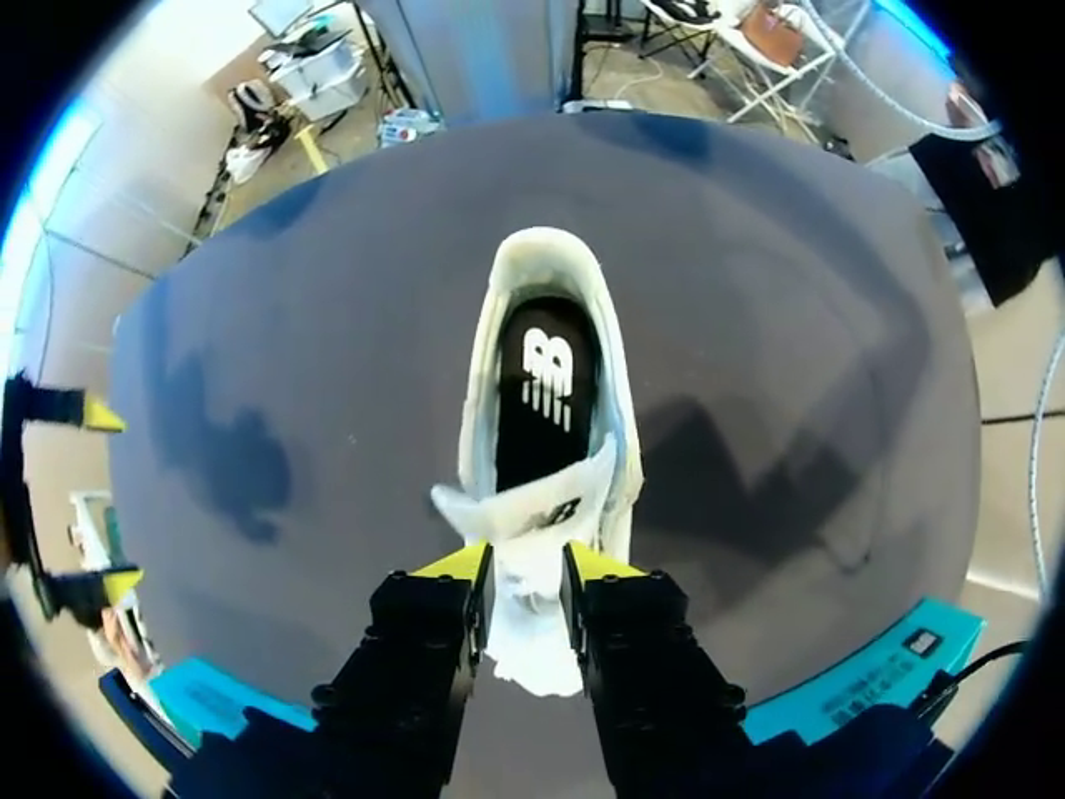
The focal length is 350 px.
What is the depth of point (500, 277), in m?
0.16
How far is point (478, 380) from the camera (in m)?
0.17
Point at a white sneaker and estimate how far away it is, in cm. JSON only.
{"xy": [549, 445], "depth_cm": 21.0}
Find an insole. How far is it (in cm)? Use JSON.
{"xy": [549, 348], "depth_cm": 20.7}
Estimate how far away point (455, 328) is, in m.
0.26
